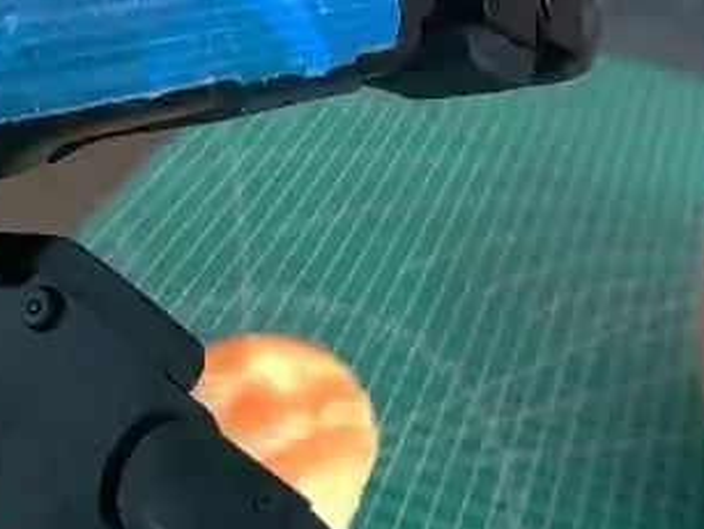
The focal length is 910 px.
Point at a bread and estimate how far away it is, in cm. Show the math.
Pixel: (281, 396)
Edge pixels: (221, 343), (369, 474)
Size in the image = sqrt((369 - 221)^2 + (474 - 343)^2) = 198 px
True size: about 6.4 cm
Distance = focal length * true size / size in the image = 910 * 6.4 / 198 = 29.4 cm
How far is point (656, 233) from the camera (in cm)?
42.3
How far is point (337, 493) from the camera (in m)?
0.27
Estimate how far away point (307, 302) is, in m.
0.37
